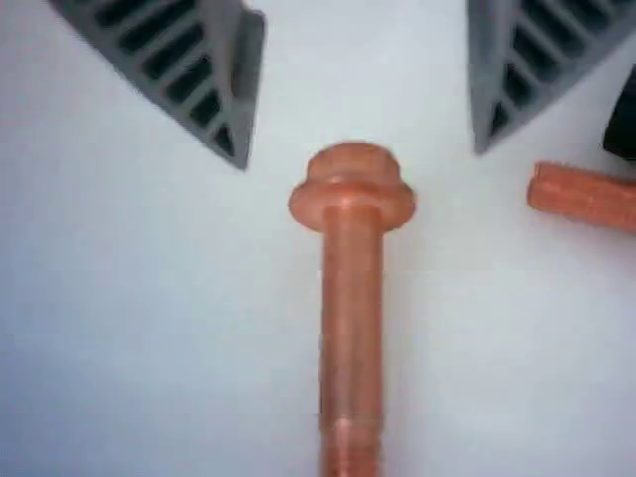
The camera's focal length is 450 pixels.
pixel (267, 320) distance to camera (centimetres):
19.8
distance from pixel (421, 322) to pixel (242, 268) (centimetres):
8.6
pixel (272, 346) camera range (centimetres):
20.6
pixel (421, 322) vs pixel (424, 140) nearer:
pixel (424, 140)
estimated depth of pixel (622, 64) (centimetres):
15.5
pixel (242, 268) depth (from camera) (centimetres):
18.4
measured depth of pixel (515, 329) (centimetres):
21.3
